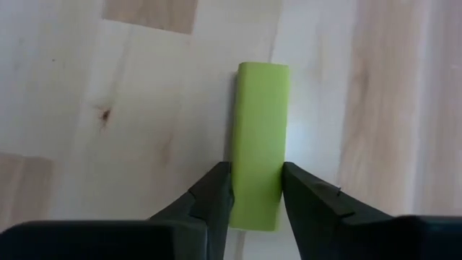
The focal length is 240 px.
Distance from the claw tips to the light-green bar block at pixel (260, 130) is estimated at 1.9 centimeters.
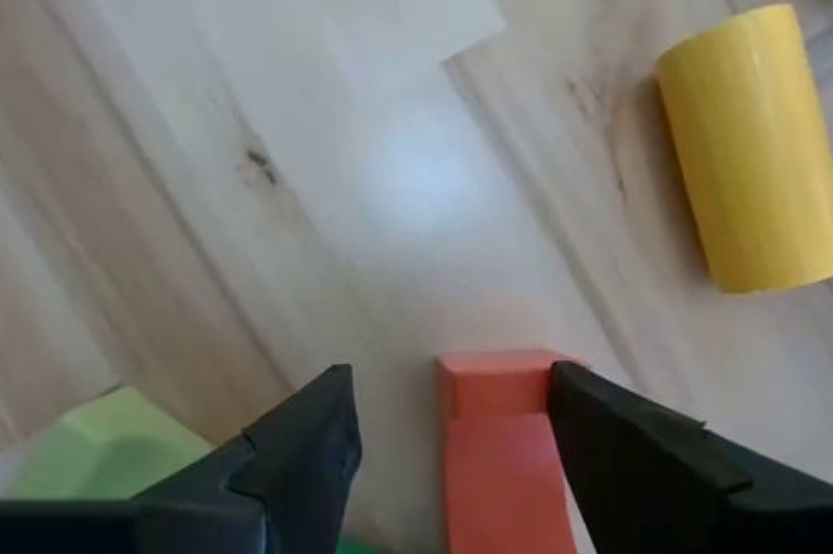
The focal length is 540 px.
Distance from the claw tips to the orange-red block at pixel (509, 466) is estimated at 2.2 centimeters.
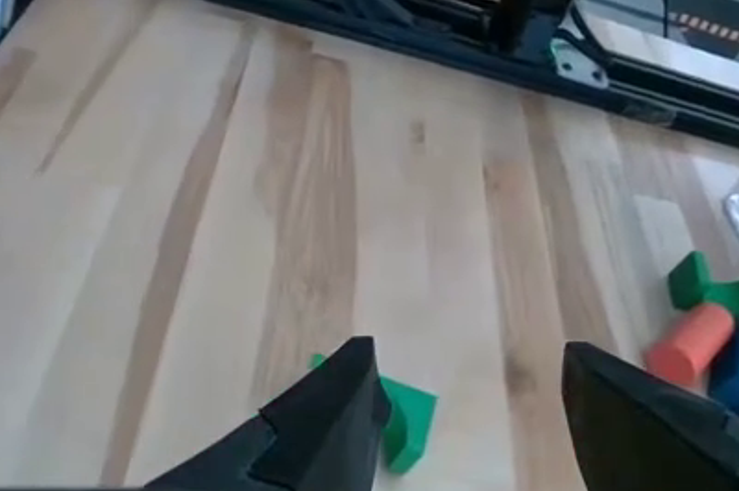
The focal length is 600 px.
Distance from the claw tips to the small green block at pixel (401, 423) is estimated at 17.0 centimeters.
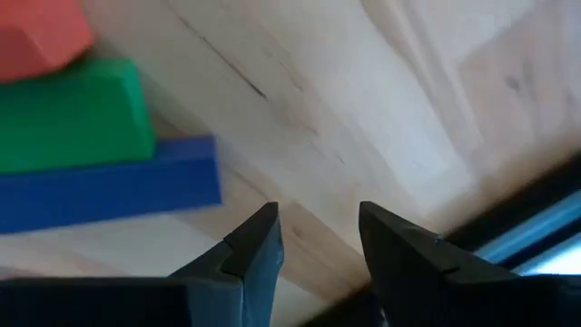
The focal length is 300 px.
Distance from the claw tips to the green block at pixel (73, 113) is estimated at 8.3 centimeters.
